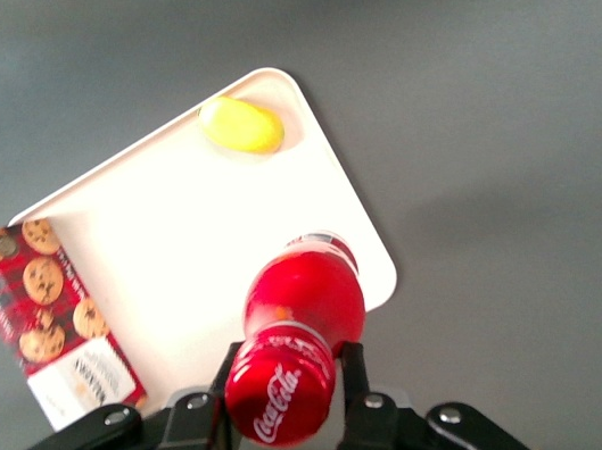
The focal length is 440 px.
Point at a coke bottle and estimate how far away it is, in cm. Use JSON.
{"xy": [299, 341], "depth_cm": 11.3}
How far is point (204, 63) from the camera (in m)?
0.437
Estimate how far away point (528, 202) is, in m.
0.422
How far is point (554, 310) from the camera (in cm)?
43.3
